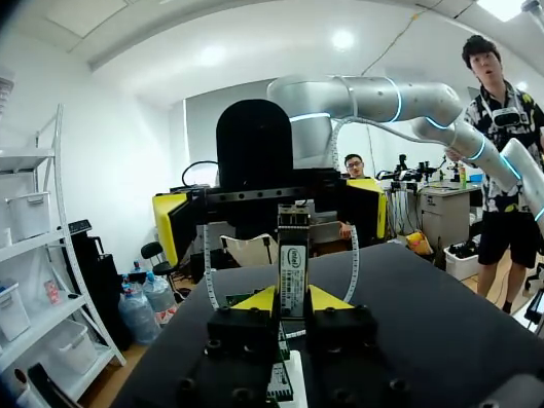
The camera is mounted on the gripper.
Pixel <449, 330> sits 0.7 feet from the camera.
distance from pixel <215, 109> to pixel <258, 274> is roughly 9.8 feet
In camera coordinates, pixel <215, 109> has a depth of 9.8 feet.
The camera is separated from pixel <144, 140> by 8.0 feet.
Between pixel <258, 274> and pixel <145, 67>, the one that lies farther from the camera is pixel <145, 67>.
Pixel <249, 50> lies at roughly 6.7 feet from the camera.
The camera sees pixel <407, 324> at a depth of 0.9 feet.
